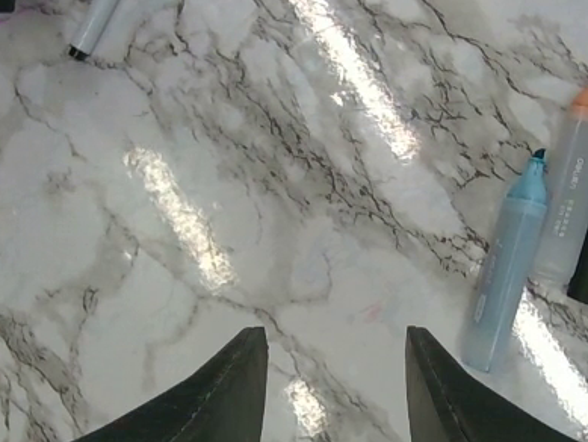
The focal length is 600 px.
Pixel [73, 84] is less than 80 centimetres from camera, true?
yes
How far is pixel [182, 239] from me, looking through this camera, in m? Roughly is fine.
0.30 metres
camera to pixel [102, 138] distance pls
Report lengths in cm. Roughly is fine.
32 centimetres
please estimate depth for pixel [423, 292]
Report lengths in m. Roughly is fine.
0.28 metres
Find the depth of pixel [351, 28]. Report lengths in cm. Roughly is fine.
29 centimetres
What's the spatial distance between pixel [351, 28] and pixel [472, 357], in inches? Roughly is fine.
7 inches
